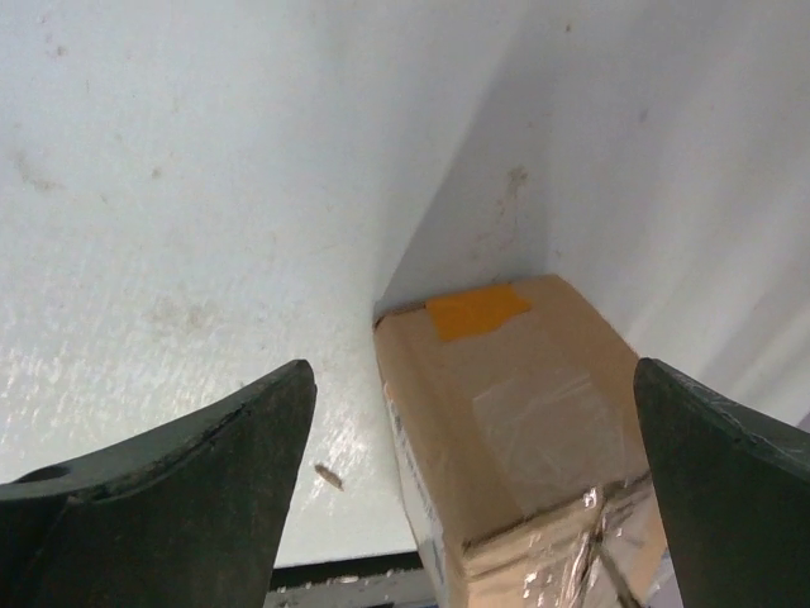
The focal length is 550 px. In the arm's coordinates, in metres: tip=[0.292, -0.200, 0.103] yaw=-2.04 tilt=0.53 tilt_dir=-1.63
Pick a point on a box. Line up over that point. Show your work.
Box: pixel (506, 364)
Spot straight below the gripper: (359, 216)
Offset right in the image ≈ 0.035 m
Offset up in the image ≈ -0.049 m
Image right, in the arm's axes = (cos(yaw), sin(yaw)) = (cos(-2.04), sin(-2.04)) = (-0.452, -0.892)
Image up, in the arm's axes = (-sin(yaw), cos(yaw)) = (0.892, -0.452)
Move = offset right × image right + offset up × image up = 0.035 × (-0.452, -0.892) + (-0.049) × (0.892, -0.452) = (-0.060, -0.009) m
Goal = tip + move = (0.292, -0.200) + (-0.060, -0.009) = (0.232, -0.209) m
Distance to move = √((-0.060)² + (-0.009)²) = 0.061 m
Lined up before moving (within 0.02 m)? 0.061 ≥ 0.02, so no
